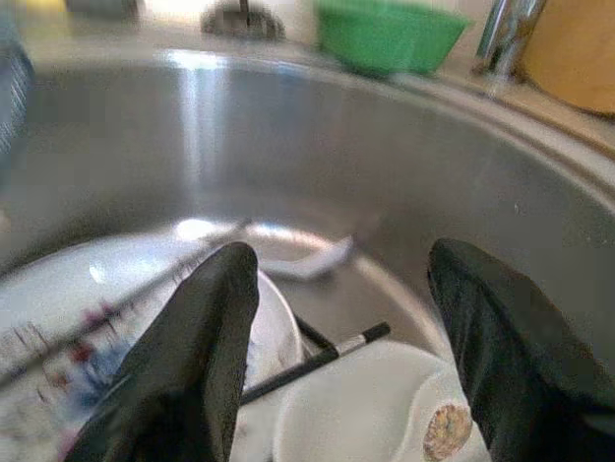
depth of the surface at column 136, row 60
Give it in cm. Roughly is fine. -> 28
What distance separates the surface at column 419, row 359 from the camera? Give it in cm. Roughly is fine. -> 26
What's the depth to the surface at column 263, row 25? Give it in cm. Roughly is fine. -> 34
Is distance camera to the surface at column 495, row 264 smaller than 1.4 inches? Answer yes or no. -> no
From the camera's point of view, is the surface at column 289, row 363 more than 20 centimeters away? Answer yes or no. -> yes
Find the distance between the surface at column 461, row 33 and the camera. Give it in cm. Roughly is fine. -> 32
